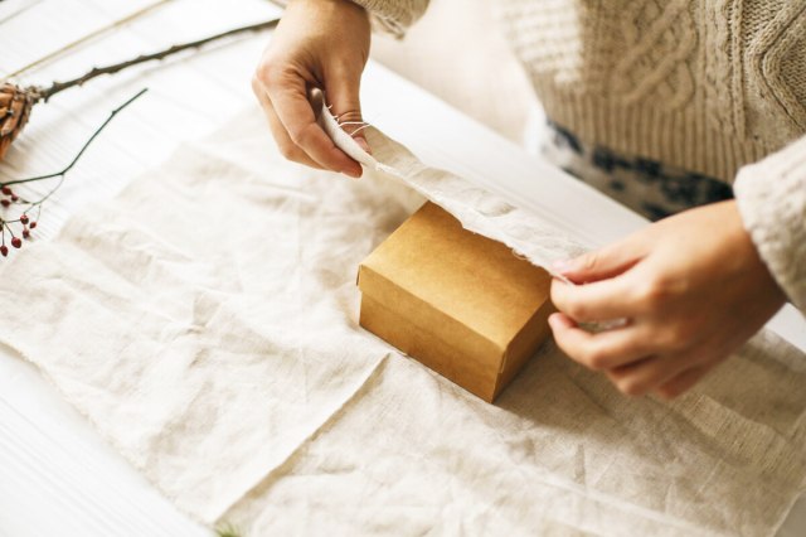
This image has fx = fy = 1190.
Query: How far into the scene is the box lid, counting from the camera?
Result: It's roughly 0.733 m from the lens.
Query: Is the bare twig at [149, 57] set back farther from the camera than the cardboard box at [456, 301]? Yes or no?
Result: Yes
Query: What's the camera's distance to point [641, 250]?
Result: Looks like 0.654 m.
Query: distance from the box lid at [460, 274] to the cardboard box at [456, 301]?
Result: Just about 0.022 m.
Query: Give the 3D distance separating point [641, 250] and the bare twig at [149, 57].
Result: About 0.455 m apart.
